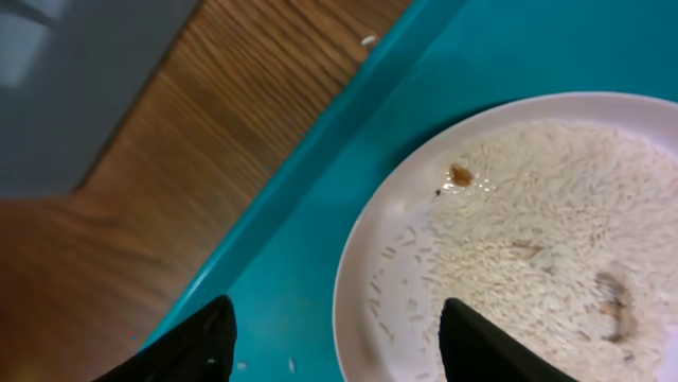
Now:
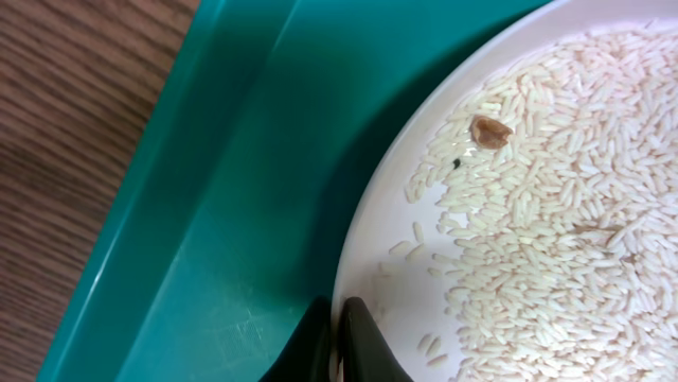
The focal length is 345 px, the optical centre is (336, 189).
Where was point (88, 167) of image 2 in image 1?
[273, 135]
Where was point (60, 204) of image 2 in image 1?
[252, 152]
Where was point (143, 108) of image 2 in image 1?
[314, 109]
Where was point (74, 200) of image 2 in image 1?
[260, 151]
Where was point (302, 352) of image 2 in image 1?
on the gripper
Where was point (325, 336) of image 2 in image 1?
on the gripper
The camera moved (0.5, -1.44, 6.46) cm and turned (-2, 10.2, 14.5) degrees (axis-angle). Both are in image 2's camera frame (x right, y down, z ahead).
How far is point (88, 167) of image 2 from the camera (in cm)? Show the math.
In image 1: (273, 135)
Lens distortion: small
Without the rotation = (273, 135) rotated by (2, -10.2, -14.5) degrees = (193, 146)
Disparity in x = 193 - 88 = 105 px
Pixels from centre = 193 - 336 = -143 px
Depth = (focal length × move right - pixels from centre × move ahead) / disparity = (345 × 0.5 - (-143) × 6.46) / 105 = (172.5 - (-923.78)) / 105 = 1096.28 / 105 = 10.4 cm
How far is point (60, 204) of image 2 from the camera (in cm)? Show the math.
In image 1: (252, 152)
Lens distortion: small
Without the rotation = (252, 152) rotated by (2, -10.2, -14.5) degrees = (175, 169)
Disparity in x = 175 - 60 = 115 px
Pixels from centre = 175 - 336 = -161 px
Depth = (focal length × move right - pixels from centre × move ahead) / disparity = (345 × 0.5 - (-161) × 6.46) / 115 = (172.5 - (-1040.06)) / 115 = 1212.56 / 115 = 10.5 cm
